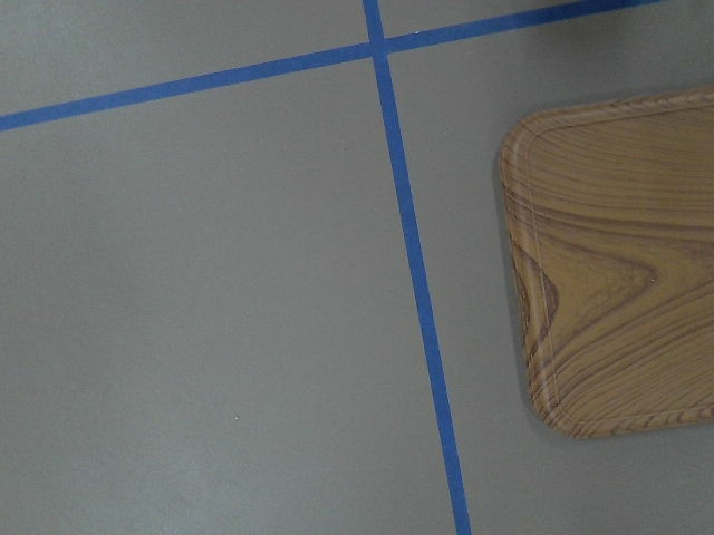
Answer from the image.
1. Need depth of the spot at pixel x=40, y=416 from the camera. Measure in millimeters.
368 millimeters
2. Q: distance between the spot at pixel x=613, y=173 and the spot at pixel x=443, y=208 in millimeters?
108 millimeters
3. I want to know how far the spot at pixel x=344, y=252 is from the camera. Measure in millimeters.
353 millimeters
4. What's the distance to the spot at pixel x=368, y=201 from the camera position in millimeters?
351 millimeters
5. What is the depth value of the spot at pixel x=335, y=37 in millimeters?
345 millimeters
